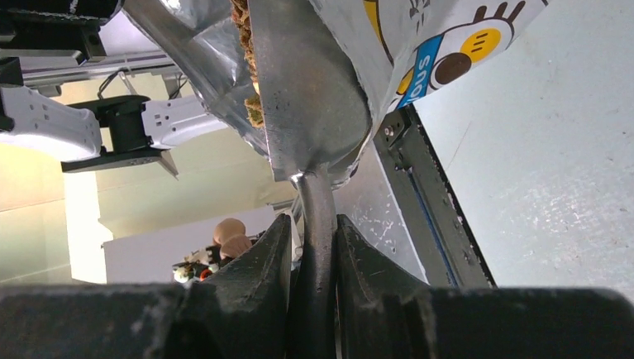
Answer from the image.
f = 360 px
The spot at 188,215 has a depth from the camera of 2.175 m.
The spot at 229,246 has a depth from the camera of 0.953 m.
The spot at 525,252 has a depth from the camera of 0.333 m.
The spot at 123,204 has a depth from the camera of 1.928 m.
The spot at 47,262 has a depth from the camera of 2.114 m.
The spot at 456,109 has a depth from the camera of 0.381 m.
